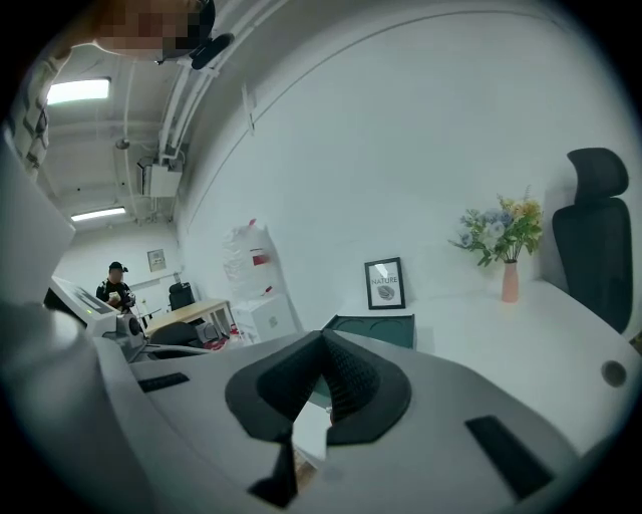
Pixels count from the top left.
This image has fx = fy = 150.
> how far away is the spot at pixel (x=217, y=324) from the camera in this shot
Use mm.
2213
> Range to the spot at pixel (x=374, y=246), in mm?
628
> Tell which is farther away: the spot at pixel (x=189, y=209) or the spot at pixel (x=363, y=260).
spot at pixel (x=189, y=209)
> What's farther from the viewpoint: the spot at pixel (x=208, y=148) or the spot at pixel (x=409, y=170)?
spot at pixel (x=208, y=148)
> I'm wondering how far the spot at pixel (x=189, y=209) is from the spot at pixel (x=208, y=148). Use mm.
1310
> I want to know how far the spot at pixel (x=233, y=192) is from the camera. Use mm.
1177
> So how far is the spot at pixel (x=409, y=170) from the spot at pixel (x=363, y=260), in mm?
418
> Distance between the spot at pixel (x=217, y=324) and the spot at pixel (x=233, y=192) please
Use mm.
2299
